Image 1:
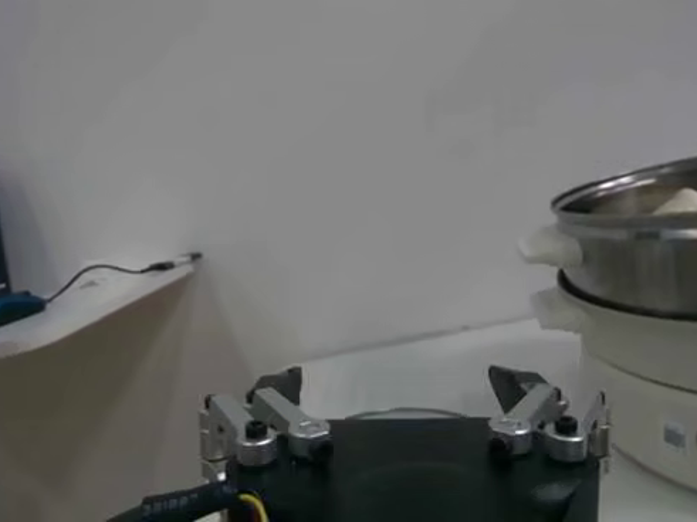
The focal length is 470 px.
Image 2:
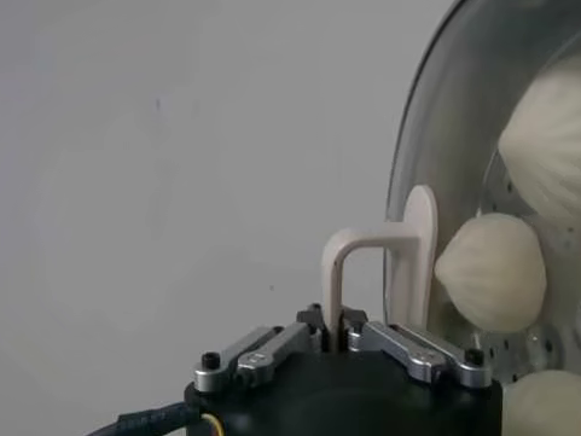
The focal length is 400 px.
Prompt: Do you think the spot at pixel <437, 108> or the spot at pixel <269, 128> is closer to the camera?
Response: The spot at pixel <437, 108>, by the look of it.

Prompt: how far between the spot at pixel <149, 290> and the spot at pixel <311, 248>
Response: Roughly 21.8 centimetres.

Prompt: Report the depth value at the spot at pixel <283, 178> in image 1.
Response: I'd say 75.2 centimetres.

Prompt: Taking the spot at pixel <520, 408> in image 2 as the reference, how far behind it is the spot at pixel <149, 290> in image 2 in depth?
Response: Looks like 33.8 centimetres.

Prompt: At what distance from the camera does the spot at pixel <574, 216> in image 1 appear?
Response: Depth: 35.7 centimetres.

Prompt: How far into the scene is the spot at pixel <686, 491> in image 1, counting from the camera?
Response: 33.7 centimetres or so.

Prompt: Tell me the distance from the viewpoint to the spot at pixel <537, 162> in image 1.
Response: Its depth is about 69.1 centimetres.

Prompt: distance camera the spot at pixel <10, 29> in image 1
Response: Roughly 76.5 centimetres.

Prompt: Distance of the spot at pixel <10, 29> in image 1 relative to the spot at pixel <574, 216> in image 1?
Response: It's about 88.6 centimetres.

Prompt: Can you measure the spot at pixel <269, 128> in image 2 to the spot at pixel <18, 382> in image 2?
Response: Somewhere around 48.2 centimetres.

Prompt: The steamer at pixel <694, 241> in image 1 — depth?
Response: Roughly 27.6 centimetres from the viewpoint.

